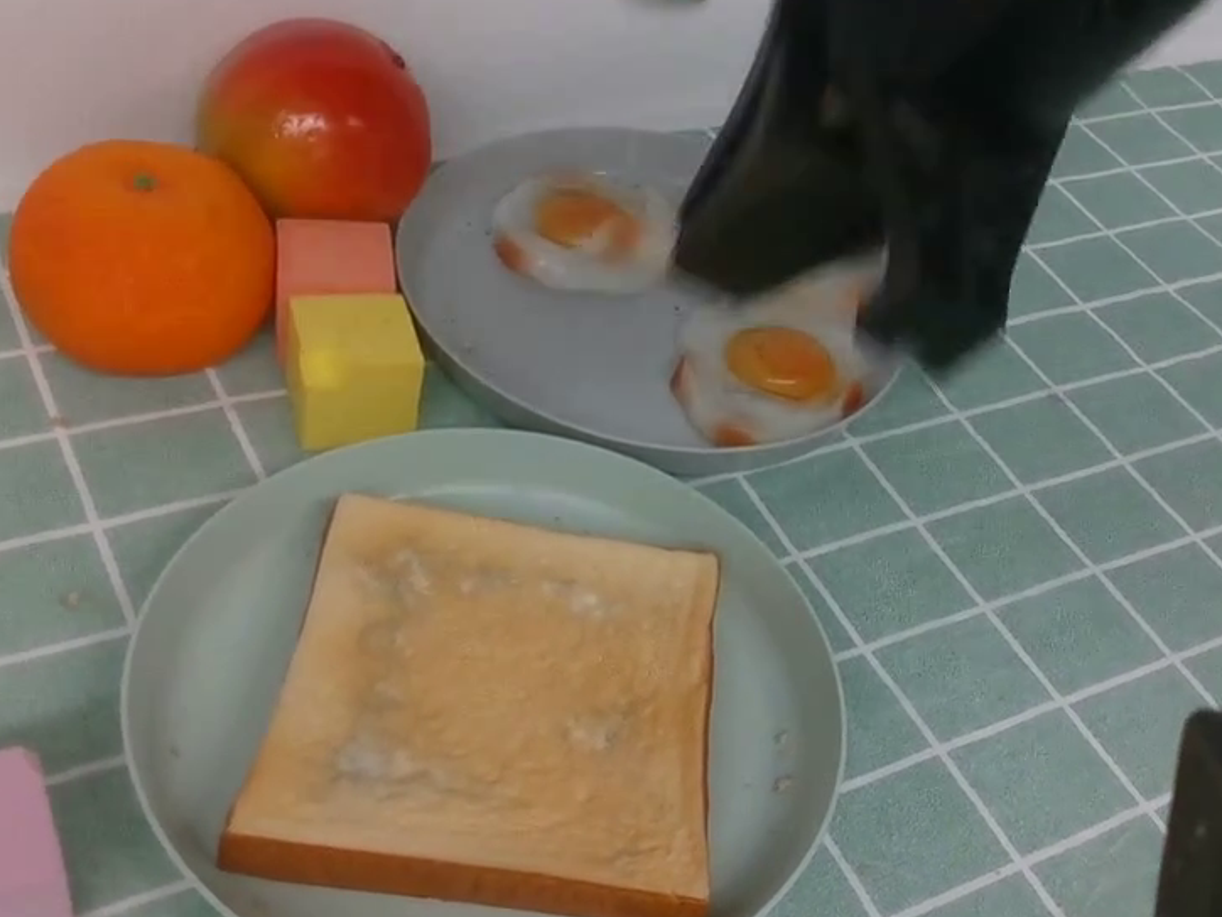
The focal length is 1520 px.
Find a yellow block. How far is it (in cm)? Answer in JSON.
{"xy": [351, 357], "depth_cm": 45.4}
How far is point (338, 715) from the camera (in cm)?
36.8
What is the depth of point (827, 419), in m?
0.508
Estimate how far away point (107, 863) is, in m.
0.357
